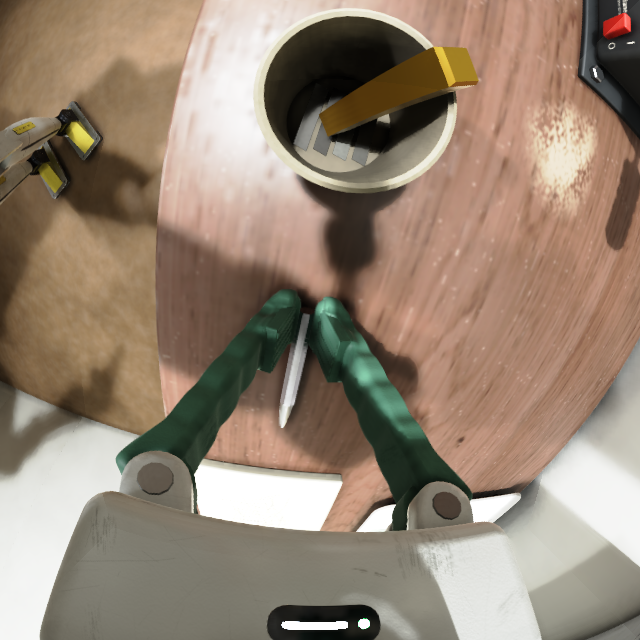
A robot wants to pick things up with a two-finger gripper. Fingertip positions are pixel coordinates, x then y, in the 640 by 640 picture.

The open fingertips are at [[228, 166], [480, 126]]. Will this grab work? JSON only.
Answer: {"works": true}

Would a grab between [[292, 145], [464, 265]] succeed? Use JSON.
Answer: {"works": false, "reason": "finger_hits_object"}

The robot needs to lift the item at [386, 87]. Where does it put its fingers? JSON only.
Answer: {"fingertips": [[244, 48], [451, 175]]}

